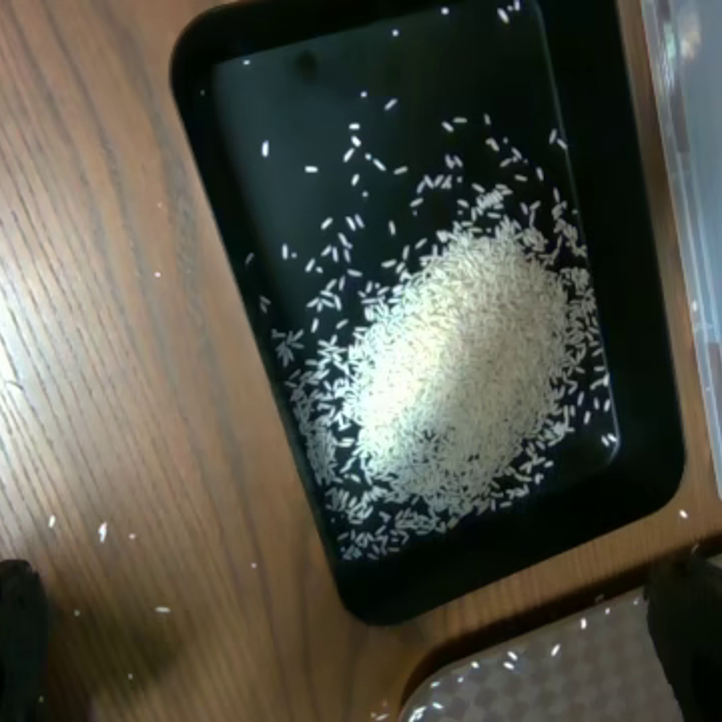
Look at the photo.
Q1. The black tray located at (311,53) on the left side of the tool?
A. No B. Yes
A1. B. Yes

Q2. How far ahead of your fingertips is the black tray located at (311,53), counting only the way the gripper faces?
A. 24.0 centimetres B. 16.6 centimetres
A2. A. 24.0 centimetres

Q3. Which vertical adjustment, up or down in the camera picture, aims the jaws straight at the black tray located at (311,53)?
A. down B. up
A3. B. up

